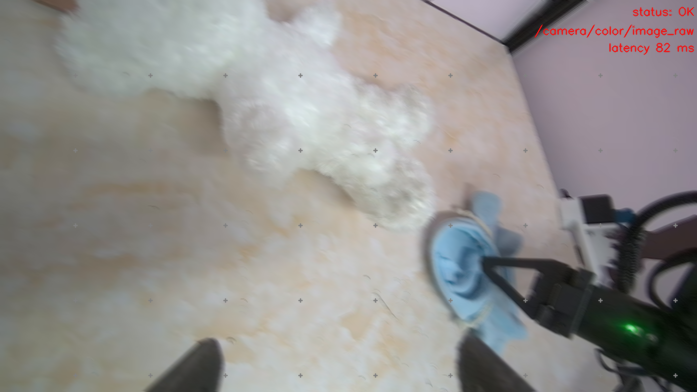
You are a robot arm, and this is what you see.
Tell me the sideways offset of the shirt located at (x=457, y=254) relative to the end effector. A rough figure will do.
Just about 161 millimeters right.
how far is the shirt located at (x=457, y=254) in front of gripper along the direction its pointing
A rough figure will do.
The shirt located at (x=457, y=254): 225 millimeters.
